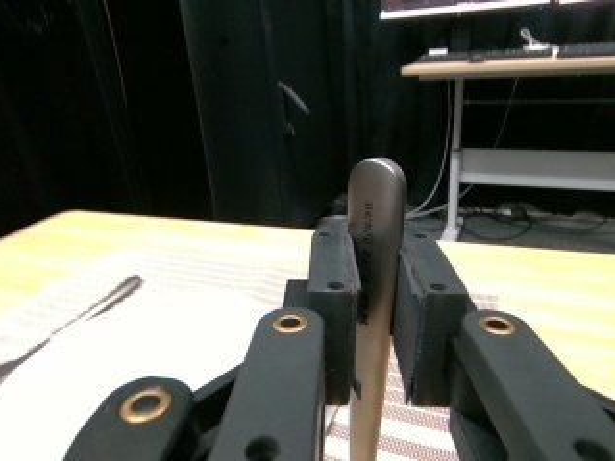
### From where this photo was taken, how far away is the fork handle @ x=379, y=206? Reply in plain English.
I'd say 0.09 m.

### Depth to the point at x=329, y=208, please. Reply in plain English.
I'd say 2.07 m.

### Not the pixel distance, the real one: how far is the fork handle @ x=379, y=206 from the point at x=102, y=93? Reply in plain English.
I'd say 1.51 m.

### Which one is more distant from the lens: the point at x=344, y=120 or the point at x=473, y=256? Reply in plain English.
Looks like the point at x=344, y=120.

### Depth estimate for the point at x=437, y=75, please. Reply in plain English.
1.23 m from the camera.

